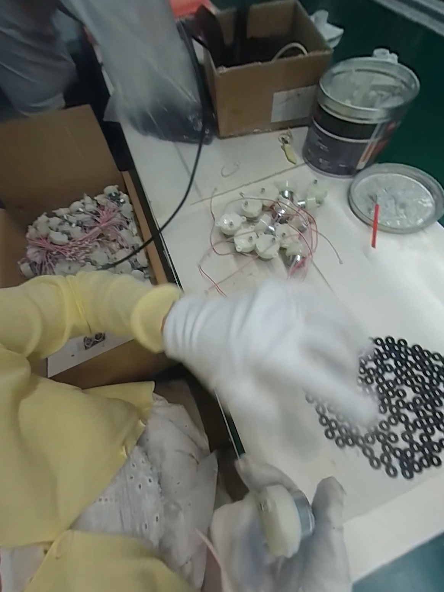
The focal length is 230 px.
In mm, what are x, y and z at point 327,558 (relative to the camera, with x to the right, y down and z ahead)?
(61, 153, 135)

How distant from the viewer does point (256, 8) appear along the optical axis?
414 mm

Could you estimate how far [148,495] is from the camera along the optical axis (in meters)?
0.241

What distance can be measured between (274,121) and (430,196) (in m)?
0.290

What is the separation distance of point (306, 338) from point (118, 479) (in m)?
0.222

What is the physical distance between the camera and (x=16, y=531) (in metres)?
0.147

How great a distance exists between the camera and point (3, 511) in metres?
0.147

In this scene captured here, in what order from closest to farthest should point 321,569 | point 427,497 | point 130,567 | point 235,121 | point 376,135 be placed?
point 321,569, point 130,567, point 427,497, point 376,135, point 235,121

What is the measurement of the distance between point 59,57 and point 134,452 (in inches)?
41.42

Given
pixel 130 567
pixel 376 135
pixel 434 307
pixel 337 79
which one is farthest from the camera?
pixel 337 79

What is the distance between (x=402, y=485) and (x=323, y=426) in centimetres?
8.3

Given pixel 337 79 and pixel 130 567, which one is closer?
pixel 130 567

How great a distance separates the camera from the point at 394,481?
22.4 centimetres

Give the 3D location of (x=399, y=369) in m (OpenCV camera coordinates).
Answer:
(0.204, 0.084, 0.264)

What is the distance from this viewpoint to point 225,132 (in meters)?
0.436

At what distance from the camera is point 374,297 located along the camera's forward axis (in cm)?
29.9

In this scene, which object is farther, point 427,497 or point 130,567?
point 427,497

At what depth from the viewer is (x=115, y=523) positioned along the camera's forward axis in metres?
0.195

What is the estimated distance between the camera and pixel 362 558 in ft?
0.668

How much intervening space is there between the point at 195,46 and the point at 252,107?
0.184m

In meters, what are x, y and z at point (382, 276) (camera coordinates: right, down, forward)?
(0.215, -0.026, 0.311)

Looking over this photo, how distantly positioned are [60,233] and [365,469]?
2.159ft

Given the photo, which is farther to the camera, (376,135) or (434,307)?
(376,135)
